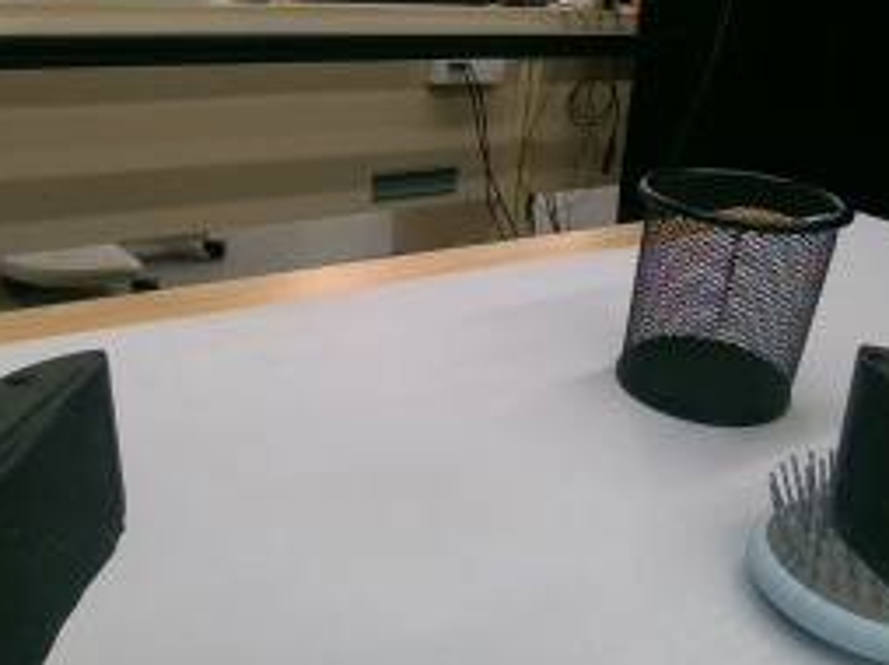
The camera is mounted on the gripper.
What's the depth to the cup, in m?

0.319 m or so.

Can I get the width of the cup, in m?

That'd be about 0.077 m.

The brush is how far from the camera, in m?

0.238 m, roughly.

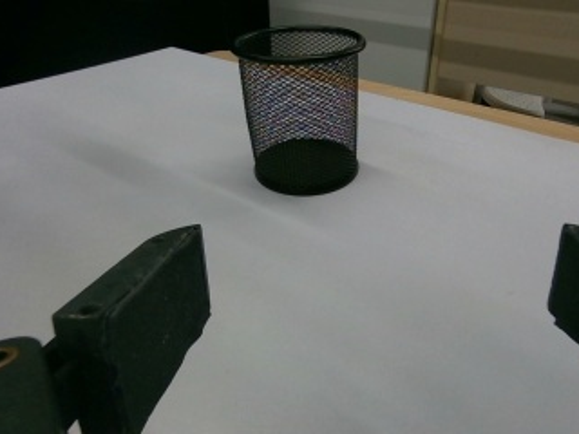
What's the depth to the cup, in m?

0.257 m or so.

